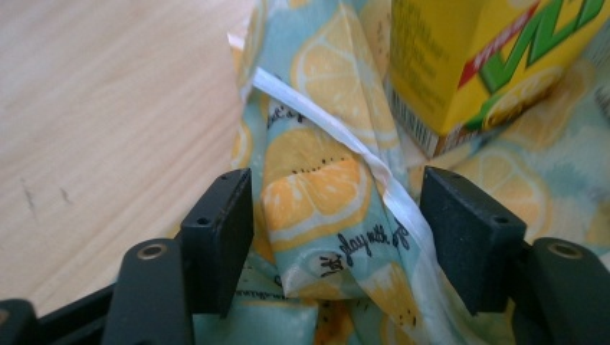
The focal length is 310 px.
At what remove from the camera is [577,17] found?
105 mm

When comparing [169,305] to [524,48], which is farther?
[524,48]

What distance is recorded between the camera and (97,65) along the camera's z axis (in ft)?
0.796

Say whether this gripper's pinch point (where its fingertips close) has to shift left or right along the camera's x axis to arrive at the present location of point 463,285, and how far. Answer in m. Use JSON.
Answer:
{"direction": "right", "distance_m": 0.030}

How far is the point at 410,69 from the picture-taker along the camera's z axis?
0.114 meters

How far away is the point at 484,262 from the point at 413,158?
0.277 ft

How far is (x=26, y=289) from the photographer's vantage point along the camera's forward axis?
0.560ft

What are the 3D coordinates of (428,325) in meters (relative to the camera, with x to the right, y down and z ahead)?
(0.039, 0.049, 0.099)

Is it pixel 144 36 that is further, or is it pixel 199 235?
pixel 144 36

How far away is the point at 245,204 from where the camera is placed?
0.093 meters

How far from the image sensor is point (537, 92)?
0.444 ft

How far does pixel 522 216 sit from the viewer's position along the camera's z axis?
4.82 inches

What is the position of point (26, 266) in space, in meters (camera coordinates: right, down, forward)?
(-0.159, 0.054, 0.177)

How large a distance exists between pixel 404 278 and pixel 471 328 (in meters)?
0.023

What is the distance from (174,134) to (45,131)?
109 millimetres

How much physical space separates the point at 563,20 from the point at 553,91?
46 millimetres

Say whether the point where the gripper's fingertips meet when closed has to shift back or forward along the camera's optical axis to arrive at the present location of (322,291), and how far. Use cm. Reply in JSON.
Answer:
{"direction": "back", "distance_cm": 2.5}

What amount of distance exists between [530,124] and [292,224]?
0.400 ft

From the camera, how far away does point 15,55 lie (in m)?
0.273

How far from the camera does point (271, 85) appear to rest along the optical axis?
0.100m

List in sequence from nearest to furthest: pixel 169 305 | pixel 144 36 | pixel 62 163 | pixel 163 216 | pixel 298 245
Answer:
pixel 169 305 < pixel 298 245 < pixel 163 216 < pixel 62 163 < pixel 144 36

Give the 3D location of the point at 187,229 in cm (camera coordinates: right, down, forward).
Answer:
(-2.7, 1.3, 7.1)

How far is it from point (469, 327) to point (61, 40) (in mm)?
353

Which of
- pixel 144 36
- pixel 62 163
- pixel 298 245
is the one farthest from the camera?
pixel 144 36

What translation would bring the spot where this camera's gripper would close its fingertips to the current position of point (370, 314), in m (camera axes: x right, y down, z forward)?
(0.016, 0.047, 0.007)

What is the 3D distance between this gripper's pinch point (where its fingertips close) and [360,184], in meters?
0.022

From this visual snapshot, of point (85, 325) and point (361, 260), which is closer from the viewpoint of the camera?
point (85, 325)
